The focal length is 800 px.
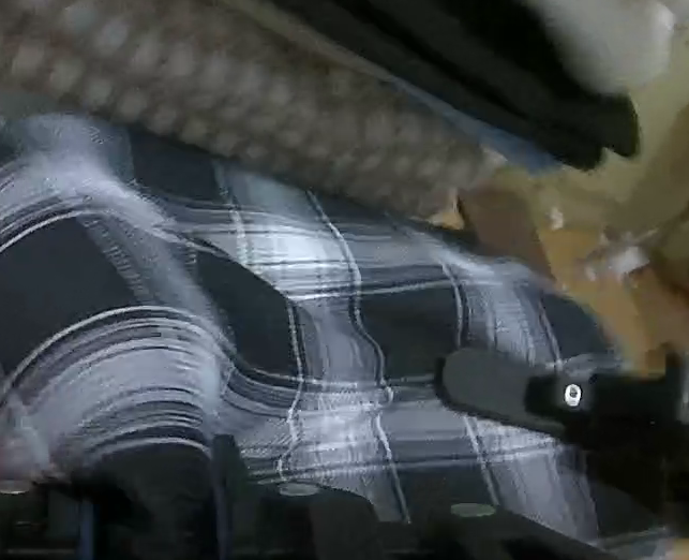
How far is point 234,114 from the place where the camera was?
0.25 m

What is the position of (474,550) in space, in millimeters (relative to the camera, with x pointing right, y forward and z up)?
(15, 84, -29)

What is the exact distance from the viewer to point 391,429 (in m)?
0.24

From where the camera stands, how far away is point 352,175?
0.30 metres

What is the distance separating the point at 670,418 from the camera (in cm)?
25.8

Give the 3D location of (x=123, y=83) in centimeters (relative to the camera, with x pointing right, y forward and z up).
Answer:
(-6.5, 22.9, 5.9)

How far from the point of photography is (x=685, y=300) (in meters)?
2.30

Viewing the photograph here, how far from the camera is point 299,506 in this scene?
0.311 ft

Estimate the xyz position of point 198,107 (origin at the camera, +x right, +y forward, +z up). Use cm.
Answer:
(-4.5, 24.7, 5.5)

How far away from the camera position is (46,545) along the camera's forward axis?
0.09 meters

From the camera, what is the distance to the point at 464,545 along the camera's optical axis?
0.08 metres

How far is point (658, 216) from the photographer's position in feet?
6.42
